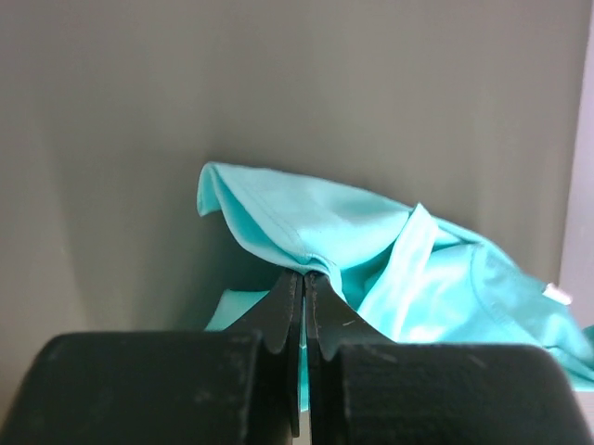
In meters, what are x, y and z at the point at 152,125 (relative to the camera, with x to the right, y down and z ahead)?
(-0.107, -0.070, 0.259)

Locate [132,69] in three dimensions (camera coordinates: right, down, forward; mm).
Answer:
(-116, -105, 245)

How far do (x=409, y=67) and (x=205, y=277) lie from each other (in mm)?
295

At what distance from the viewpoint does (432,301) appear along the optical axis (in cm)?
37.5

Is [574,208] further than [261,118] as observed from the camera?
Yes

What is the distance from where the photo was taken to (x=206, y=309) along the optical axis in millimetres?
306

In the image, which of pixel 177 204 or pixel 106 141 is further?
pixel 177 204

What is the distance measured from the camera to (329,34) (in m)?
0.321

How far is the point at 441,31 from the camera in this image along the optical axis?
1.290 ft

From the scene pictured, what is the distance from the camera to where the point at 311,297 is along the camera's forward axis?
0.336 feet

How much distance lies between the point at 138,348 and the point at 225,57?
0.930ft

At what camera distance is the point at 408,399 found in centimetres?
3.0

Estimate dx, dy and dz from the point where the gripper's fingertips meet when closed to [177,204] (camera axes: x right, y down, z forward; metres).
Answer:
(-0.096, -0.034, 0.129)

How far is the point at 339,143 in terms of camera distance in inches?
13.70

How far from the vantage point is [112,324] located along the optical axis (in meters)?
0.268

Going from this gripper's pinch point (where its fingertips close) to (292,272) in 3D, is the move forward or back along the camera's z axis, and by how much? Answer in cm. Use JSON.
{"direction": "back", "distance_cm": 2.1}

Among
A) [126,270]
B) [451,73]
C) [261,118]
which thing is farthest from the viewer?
[451,73]

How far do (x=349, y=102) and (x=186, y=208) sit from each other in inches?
7.16

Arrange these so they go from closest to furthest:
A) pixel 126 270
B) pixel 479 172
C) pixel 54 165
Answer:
pixel 54 165 < pixel 126 270 < pixel 479 172

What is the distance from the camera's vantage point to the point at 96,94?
23.7 centimetres

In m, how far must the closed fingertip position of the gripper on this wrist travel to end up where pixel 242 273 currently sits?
0.178

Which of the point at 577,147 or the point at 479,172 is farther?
the point at 577,147

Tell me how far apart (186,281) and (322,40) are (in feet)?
0.781

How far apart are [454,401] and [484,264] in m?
0.433

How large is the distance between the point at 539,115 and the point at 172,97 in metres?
0.529

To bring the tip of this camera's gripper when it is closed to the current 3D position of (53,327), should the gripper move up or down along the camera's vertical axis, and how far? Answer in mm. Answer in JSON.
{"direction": "down", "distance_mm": 53}

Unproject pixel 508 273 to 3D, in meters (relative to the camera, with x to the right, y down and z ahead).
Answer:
(0.239, 0.059, 0.417)
